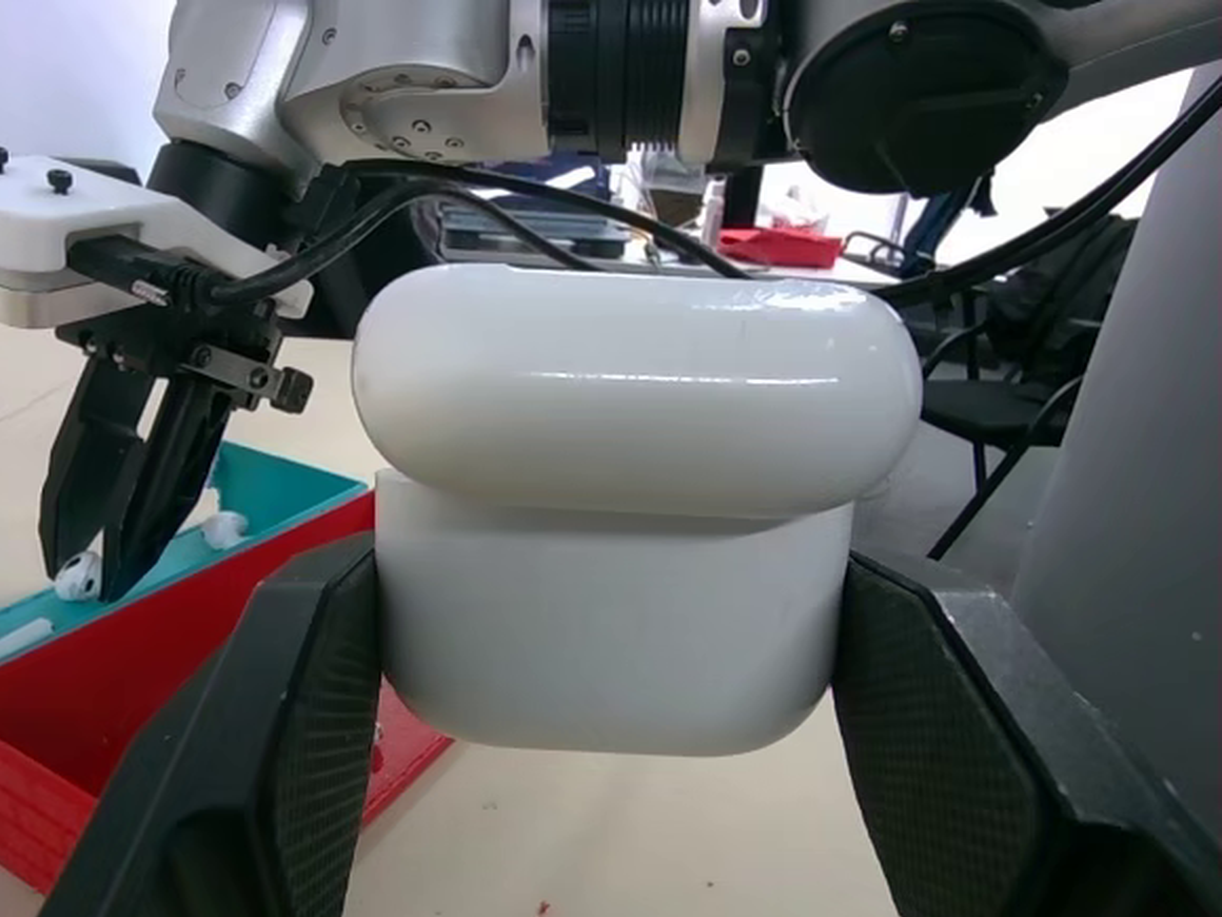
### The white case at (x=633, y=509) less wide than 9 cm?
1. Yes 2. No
1

